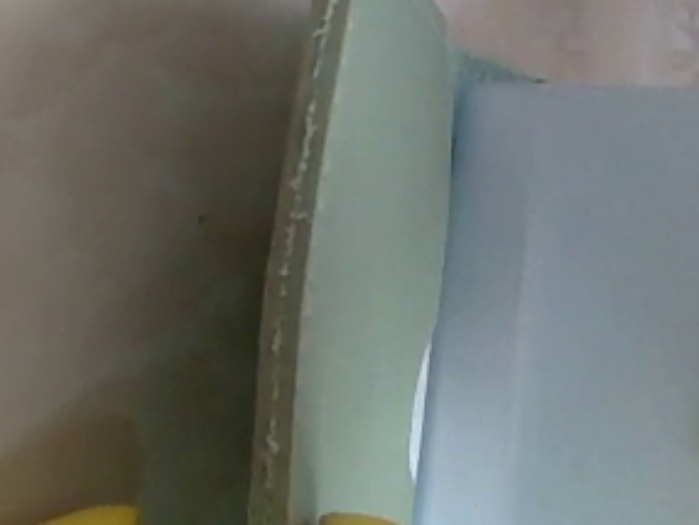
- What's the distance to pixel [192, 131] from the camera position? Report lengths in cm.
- Somewhere near 10.3 centimetres.
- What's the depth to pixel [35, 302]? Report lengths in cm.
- About 8.7 centimetres.
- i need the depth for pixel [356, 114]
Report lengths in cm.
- About 9.6 centimetres.
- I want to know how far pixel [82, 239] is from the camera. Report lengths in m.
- 0.091 metres.
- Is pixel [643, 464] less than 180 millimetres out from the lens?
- yes
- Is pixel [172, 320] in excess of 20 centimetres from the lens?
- no
